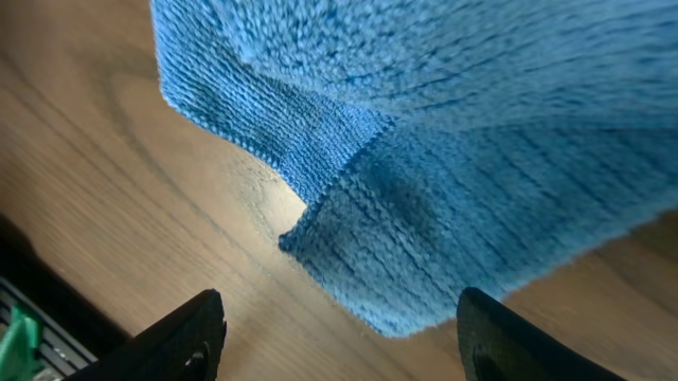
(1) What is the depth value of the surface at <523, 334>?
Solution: About 6.7 centimeters
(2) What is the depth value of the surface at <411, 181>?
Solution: About 10.8 centimeters
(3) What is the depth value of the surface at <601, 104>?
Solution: About 8.5 centimeters
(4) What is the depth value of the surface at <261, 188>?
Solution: About 15.2 centimeters
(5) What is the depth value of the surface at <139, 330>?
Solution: About 22.6 centimeters
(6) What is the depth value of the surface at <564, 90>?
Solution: About 8.6 centimeters
